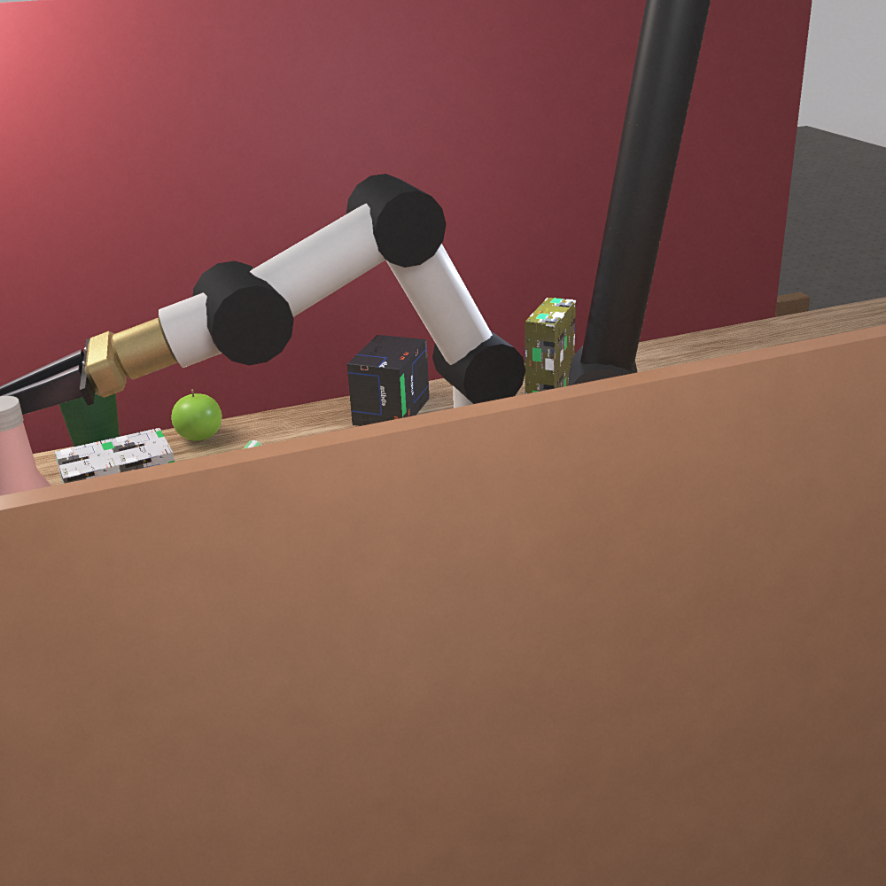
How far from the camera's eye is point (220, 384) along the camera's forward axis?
6.018ft

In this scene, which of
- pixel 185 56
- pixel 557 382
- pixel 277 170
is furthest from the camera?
pixel 277 170

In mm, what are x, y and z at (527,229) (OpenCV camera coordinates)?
(154, -389, 1911)

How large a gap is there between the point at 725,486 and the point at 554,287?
113.6cm

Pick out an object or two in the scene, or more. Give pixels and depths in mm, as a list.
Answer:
- box (388, 379): 1385 mm

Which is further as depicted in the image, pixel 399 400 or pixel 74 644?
pixel 399 400

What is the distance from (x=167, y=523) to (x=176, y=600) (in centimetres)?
6.5

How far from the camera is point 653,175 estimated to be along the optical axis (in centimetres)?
96.0

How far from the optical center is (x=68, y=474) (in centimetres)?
120.2

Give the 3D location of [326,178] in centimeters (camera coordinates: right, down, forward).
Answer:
(-19.4, -44.0, 174.2)

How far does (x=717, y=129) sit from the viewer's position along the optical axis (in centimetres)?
195.6

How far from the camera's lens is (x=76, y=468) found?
1.215 meters

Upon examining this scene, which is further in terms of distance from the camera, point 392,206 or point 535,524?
point 392,206

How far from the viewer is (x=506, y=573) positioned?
85.3 centimetres

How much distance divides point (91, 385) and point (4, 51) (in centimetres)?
81.9

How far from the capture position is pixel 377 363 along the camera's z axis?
139.0cm

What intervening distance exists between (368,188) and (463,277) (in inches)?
34.03

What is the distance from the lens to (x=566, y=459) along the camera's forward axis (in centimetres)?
82.4
